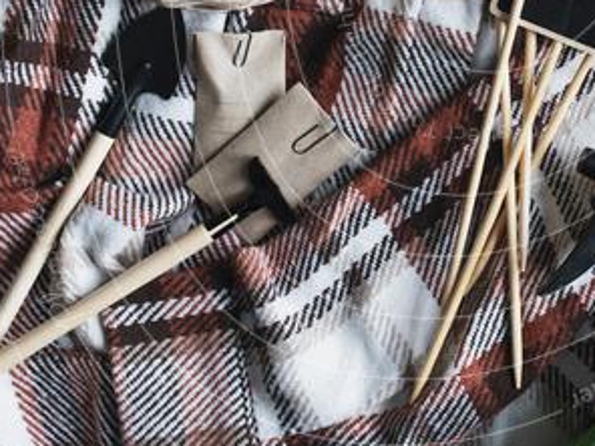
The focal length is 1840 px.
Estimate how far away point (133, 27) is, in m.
0.92
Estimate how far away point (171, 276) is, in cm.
91.5
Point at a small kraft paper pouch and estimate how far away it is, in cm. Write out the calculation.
Position in the image: (276, 163)
Opposite edges: (210, 209), (332, 121)
Span in the image = sqrt((332 - 210)**2 + (209 - 121)**2) = 150 px
Real span ~ 7.5 cm
Depth = focal length * real span / span in the image = 1840 * 7.5 / 150 = 92.0 cm
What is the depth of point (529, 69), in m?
0.90
